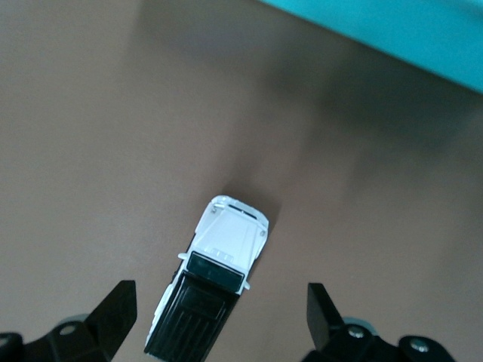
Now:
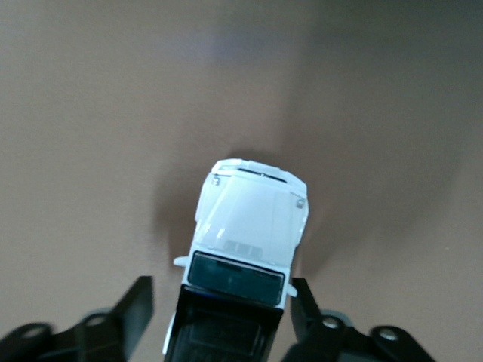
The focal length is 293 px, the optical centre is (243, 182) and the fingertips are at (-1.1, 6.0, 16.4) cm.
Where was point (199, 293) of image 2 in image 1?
[192, 276]
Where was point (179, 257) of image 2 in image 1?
[181, 253]
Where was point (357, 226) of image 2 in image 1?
[296, 252]
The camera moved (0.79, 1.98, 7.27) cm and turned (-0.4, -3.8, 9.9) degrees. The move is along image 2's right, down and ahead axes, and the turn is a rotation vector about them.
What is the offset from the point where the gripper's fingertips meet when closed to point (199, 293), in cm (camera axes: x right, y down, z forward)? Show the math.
In image 1: (192, 276)
Lens distortion: small
Corrected for the turn = (192, 276) rotated by (0.4, 3.8, -9.9) degrees = (228, 279)
Shift in x = 228 - 199 = 29 px
Pixels from centre = 228 - 243 = -15 px
Depth = (focal length * move right - pixels from centre * move ahead) / shift = (293 * 0.79 - (-15) * 7.27) / 29 = (231.47 - (-109.05)) / 29 = 340.52 / 29 = 11.7 cm
Right of the camera = (x - centre x) * depth / focal length = (199 - 243) * 11.7 / 293 = -1.8 cm
Down from the camera = (y - centre y) * depth / focal length = (293 - 182) * 11.7 / 293 = 4.4 cm
Offset = (right, down, depth) - fingertips = (-1.8, 4.4, 11.7) - (-1.1, 6.0, 16.4) = (-0.7, -1.6, -4.7) cm
Would the fingertips close on that exact spot? no
